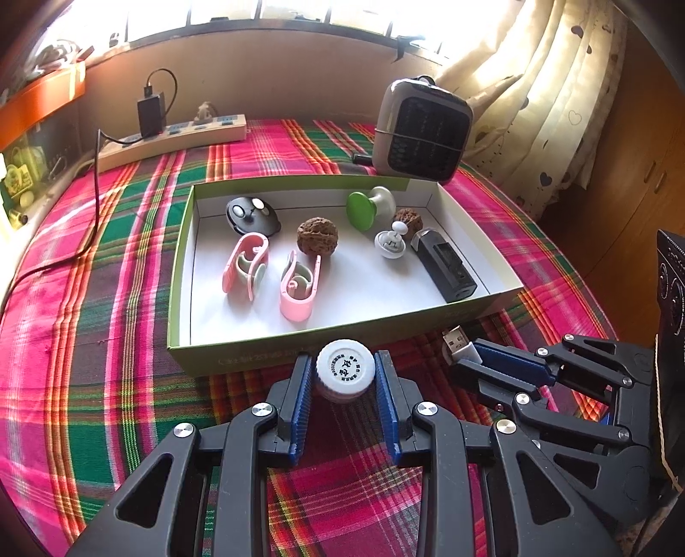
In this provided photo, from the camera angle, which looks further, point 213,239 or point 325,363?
point 213,239

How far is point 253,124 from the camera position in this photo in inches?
15.06

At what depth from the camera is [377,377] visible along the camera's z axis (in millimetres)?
105

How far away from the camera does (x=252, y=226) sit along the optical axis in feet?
0.595

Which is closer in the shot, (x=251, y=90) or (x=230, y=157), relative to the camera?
(x=230, y=157)

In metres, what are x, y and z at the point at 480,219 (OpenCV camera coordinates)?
(0.178, -0.093, 0.301)

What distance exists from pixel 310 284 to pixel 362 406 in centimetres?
7.9

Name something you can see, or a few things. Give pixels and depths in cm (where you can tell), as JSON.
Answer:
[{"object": "power strip", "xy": [171, 137], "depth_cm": 27.0}, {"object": "grey heater", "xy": [421, 130], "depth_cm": 25.5}, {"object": "plaid cloth", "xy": [85, 342]}, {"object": "black oval remote", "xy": [252, 214], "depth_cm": 18.7}, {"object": "green-and-white knob", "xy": [368, 208], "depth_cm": 20.5}, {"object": "green box", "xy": [257, 351], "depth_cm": 11.7}]

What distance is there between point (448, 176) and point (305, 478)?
0.346 metres

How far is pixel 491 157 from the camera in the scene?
23.99 inches

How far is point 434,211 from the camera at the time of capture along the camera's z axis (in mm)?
264

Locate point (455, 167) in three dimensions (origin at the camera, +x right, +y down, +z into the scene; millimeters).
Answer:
(146, -160, 292)

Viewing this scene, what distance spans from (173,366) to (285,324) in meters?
0.074

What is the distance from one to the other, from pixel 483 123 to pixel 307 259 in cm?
62.8

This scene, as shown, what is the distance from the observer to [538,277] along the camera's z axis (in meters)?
0.256

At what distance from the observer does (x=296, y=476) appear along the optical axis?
0.106 m

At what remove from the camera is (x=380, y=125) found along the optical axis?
26.3 cm

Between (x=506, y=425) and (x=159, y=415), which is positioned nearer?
(x=506, y=425)
